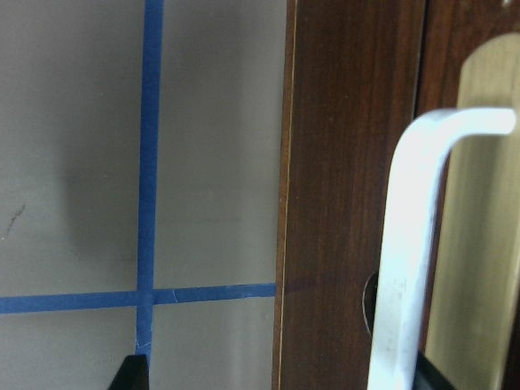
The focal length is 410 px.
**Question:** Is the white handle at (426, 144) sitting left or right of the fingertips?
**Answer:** Right

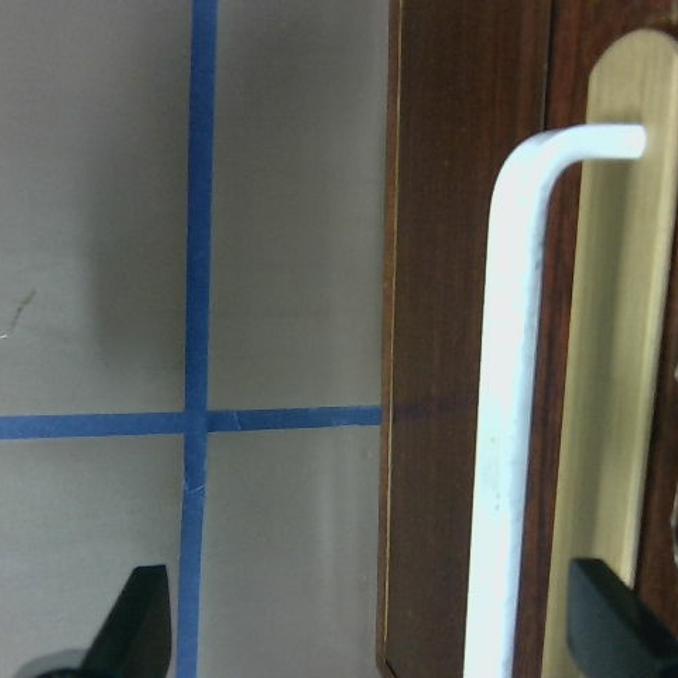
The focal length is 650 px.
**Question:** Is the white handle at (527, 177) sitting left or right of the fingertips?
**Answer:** Right

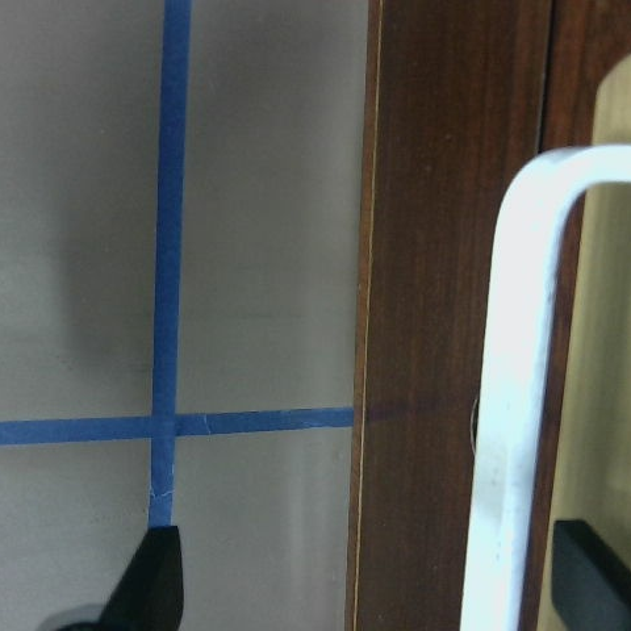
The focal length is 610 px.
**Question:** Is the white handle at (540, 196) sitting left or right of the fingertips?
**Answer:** Right

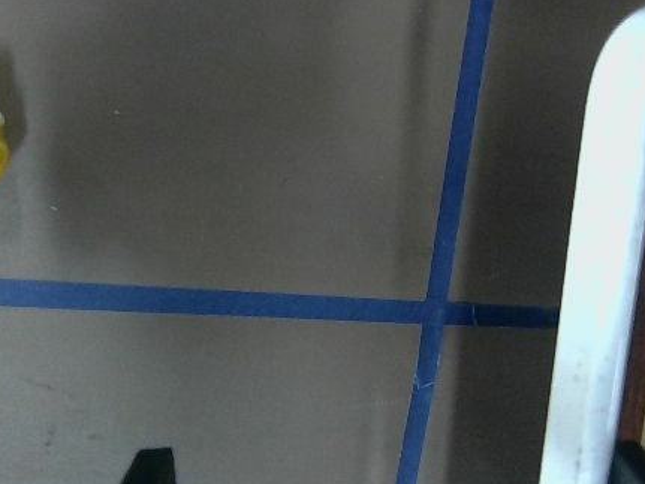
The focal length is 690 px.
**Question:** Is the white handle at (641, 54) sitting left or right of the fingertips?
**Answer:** Right

